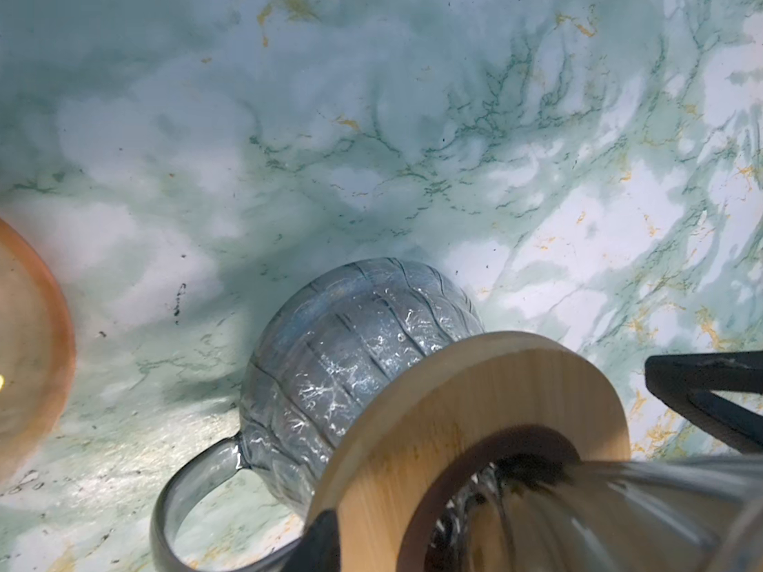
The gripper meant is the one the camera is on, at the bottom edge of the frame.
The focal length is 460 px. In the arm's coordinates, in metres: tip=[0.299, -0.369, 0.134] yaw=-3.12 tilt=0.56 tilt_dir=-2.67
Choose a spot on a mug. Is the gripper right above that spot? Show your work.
Mug: at (378, 311)
Going straight down, the gripper lands at: (403, 494)
Offset right in the picture ≈ 0.021 m (measured in the arm's xy plane; from this camera angle, the point appears left of the landing spot)
Offset up in the picture ≈ 0.019 m
Picture right, in the arm's axes = (cos(yaw), sin(yaw)) = (cos(-3.12), sin(-3.12)) = (-1.000, -0.022)
Picture up, in the arm's axes = (-sin(yaw), cos(yaw)) = (0.022, -1.000)
Move = offset right * picture right + offset up * picture up = 0.021 * (-1.000, -0.022) + 0.019 * (0.022, -1.000) = (-0.021, -0.019) m
Target = tip + move = (0.299, -0.369) + (-0.021, -0.019) = (0.278, -0.388) m
Distance to move = sqrt((-0.021)^2 + (-0.019)^2) = 0.028 m
Lined up (within 0.02 m)? 0.028 >= 0.02, so no
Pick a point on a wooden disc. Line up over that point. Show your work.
Wooden disc: at (502, 380)
Going straight down, the gripper lands at: (403, 494)
Offset right in the picture ≈ 0.026 m
Offset up in the picture ≈ 0.020 m
Picture right, in the arm's axes = (cos(yaw), sin(yaw)) = (cos(-3.12), sin(-3.12)) = (-1.000, -0.022)
Picture up, in the arm's axes = (-sin(yaw), cos(yaw)) = (0.022, -1.000)
Move = offset right * picture right + offset up * picture up = 0.026 * (-1.000, -0.022) + 0.020 * (0.022, -1.000) = (-0.026, -0.021) m
Target = tip + move = (0.299, -0.369) + (-0.026, -0.021) = (0.273, -0.390) m
Distance to move = sqrt((-0.026)^2 + (-0.021)^2) = 0.033 m
Lined up before moving (within 0.02 m)? 0.033 >= 0.02, so no
